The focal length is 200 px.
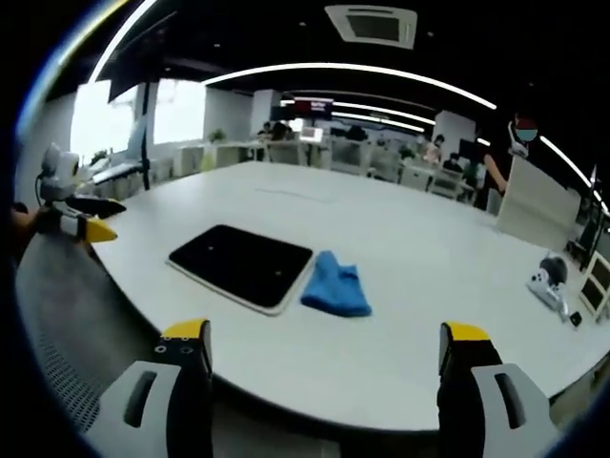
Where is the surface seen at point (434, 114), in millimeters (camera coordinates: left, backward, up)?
(-3441, -4399, 3511)

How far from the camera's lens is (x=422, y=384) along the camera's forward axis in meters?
0.151

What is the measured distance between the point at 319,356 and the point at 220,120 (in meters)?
6.830

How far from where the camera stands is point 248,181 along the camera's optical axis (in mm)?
793

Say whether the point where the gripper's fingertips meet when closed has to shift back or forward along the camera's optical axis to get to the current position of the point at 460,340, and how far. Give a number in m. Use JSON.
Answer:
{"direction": "back", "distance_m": 0.054}

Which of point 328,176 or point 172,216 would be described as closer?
point 172,216

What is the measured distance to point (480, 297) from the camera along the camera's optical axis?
0.279 meters

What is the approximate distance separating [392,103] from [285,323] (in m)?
6.325

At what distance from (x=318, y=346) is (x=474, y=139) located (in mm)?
5964

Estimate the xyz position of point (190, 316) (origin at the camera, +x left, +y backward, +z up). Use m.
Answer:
(0.159, -0.201, -0.103)

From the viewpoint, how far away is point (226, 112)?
203.34 inches

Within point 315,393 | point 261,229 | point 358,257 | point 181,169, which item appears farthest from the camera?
point 181,169

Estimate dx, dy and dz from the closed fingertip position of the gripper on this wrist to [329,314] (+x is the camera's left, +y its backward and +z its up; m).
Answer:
(-0.005, -0.116, -0.047)

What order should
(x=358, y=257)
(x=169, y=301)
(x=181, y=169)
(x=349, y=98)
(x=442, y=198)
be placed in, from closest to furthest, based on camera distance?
(x=169, y=301), (x=358, y=257), (x=442, y=198), (x=181, y=169), (x=349, y=98)

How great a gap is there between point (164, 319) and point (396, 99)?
19.694ft

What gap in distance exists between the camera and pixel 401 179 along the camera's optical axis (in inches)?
108.74

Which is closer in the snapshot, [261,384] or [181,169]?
[261,384]

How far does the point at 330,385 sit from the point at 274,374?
0.055m

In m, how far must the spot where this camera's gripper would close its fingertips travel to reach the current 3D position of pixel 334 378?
0.096

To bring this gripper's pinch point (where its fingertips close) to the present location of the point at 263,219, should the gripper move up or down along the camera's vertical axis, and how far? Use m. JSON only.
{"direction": "up", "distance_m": 0.089}

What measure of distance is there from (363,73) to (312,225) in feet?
17.711

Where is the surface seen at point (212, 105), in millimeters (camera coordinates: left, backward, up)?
(3155, -4572, 3877)

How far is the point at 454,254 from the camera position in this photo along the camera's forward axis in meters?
0.423

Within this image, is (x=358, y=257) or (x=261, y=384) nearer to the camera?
(x=261, y=384)

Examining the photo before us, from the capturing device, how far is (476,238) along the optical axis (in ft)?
1.784

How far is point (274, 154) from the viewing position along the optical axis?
7.174ft

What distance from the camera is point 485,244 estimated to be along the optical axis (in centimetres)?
50.3
